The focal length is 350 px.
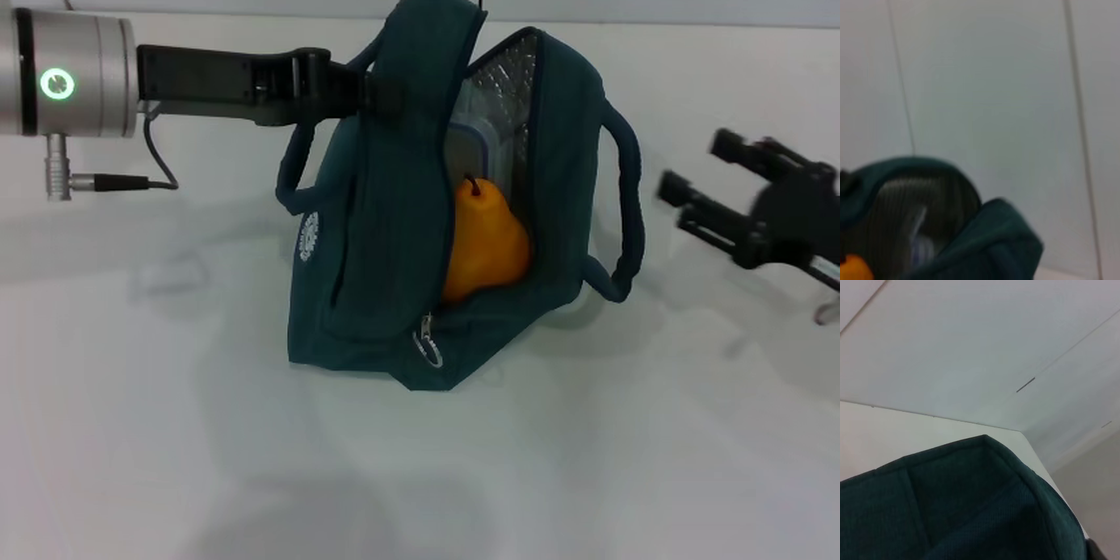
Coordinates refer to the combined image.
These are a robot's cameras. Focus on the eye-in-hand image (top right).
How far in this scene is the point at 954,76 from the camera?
58.7cm

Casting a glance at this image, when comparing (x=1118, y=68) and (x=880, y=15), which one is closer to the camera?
(x=1118, y=68)

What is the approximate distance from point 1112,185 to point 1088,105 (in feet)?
0.335

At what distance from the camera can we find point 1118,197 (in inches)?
17.06

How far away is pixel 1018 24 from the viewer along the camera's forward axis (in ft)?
1.607

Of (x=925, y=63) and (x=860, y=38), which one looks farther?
(x=860, y=38)

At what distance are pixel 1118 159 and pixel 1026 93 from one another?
0.150 m

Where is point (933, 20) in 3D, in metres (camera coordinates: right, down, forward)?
(-0.078, -0.202, 0.601)

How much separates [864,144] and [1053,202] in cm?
48.3

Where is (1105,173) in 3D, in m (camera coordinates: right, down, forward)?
(0.155, 0.041, 0.439)

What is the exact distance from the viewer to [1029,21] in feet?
1.568

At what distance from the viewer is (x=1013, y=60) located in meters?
0.504

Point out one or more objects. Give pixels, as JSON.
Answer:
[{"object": "bag", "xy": [979, 244]}, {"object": "pear", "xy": [844, 269]}]

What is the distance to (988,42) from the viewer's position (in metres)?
0.528

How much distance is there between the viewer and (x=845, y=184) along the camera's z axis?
0.276 metres

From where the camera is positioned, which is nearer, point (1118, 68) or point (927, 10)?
point (1118, 68)

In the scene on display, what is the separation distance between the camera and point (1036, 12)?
0.469 m
